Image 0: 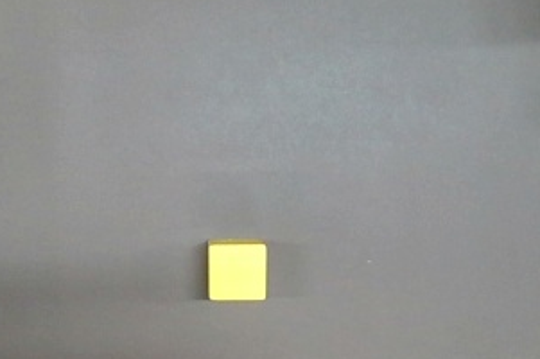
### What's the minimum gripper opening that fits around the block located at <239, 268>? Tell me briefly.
Somewhere near 5.6 centimetres.

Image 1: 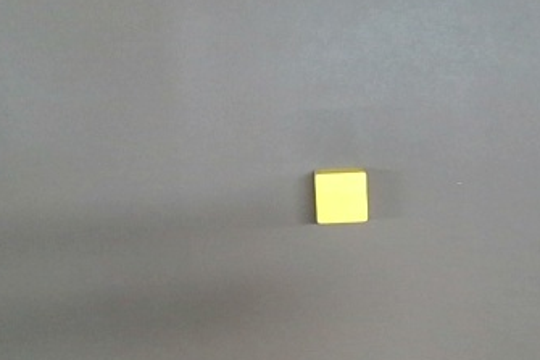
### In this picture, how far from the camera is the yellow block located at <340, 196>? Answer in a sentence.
It's 62.2 centimetres away.

